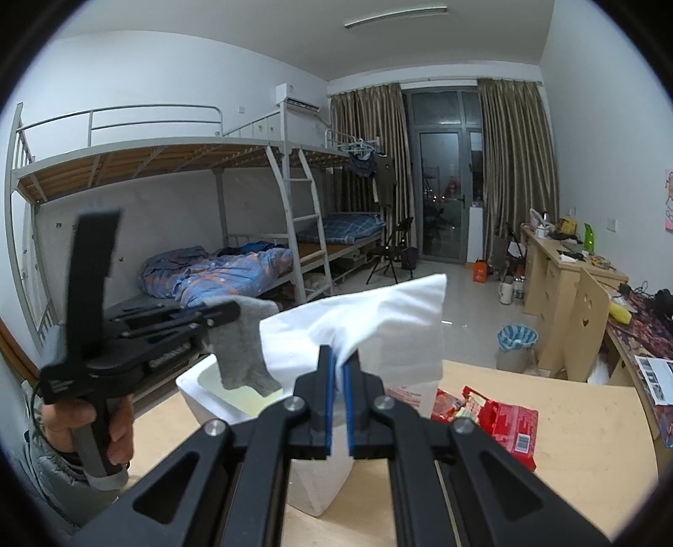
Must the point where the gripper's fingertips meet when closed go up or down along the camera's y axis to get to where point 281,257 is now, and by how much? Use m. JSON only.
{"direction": "up", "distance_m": 0.242}

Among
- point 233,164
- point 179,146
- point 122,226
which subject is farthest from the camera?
point 233,164

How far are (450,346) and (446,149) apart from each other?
2.819 m

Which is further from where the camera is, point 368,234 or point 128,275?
point 368,234

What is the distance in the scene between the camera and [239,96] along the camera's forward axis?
2219mm

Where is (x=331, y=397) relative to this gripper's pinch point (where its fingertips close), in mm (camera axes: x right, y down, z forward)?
(-3, 3, -42)

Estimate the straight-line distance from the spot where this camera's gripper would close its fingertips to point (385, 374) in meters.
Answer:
0.035

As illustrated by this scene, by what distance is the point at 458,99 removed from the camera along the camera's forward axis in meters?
2.642

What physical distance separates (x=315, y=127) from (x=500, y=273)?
332.7cm

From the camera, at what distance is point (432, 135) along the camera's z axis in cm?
307.2

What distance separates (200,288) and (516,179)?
3555 mm

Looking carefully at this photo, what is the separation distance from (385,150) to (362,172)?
100.9 centimetres

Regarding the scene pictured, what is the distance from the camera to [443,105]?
2.798 metres

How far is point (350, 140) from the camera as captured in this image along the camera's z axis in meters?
3.501

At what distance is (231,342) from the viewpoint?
8.55 inches

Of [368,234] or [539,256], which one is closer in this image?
[539,256]

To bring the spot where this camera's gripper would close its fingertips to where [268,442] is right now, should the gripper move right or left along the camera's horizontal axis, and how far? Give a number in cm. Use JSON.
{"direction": "left", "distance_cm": 2.0}

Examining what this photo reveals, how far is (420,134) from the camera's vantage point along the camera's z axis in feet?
10.332

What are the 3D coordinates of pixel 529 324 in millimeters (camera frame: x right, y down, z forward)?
(1708, 339, 1814)

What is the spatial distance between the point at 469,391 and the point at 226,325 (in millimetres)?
366

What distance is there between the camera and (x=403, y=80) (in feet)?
9.145

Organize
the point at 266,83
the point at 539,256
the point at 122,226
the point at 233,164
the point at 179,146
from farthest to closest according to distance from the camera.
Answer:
the point at 266,83 > the point at 233,164 > the point at 539,256 > the point at 122,226 > the point at 179,146

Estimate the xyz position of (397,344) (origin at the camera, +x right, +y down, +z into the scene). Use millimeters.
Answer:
(33, 32, 136)

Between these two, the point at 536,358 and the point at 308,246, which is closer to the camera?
the point at 536,358

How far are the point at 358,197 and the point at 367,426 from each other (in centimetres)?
399.3

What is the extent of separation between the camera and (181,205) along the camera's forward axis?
2018 millimetres

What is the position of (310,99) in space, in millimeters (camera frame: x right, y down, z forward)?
(-415, -2849, 3166)
